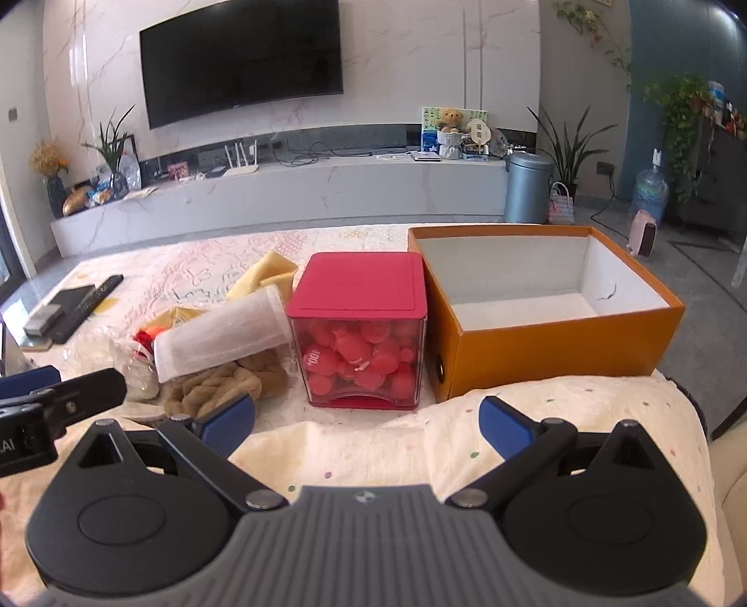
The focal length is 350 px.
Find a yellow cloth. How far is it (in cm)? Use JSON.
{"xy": [273, 268], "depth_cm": 35.2}
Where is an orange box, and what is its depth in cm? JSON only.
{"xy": [525, 302], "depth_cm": 47.2}
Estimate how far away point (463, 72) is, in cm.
155.7
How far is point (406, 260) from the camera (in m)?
0.346
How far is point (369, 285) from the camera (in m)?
0.311
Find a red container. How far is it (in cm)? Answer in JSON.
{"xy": [356, 308], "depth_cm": 28.3}
